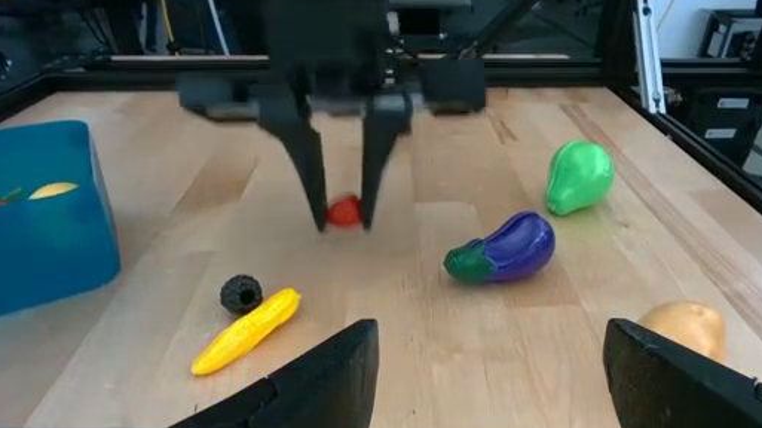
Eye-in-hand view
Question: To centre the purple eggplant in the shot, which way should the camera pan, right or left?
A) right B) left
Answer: A

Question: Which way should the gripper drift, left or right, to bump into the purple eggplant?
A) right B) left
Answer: A

